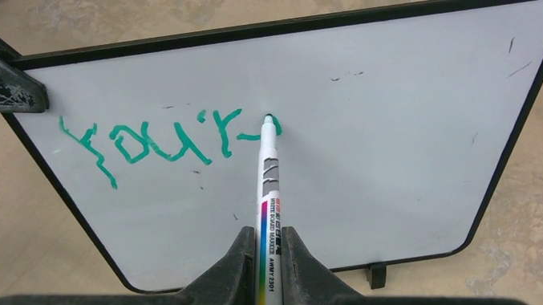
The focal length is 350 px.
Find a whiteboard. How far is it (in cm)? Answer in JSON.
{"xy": [395, 95], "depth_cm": 19.1}
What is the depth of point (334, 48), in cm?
17.2
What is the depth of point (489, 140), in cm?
21.5
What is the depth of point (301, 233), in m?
0.267
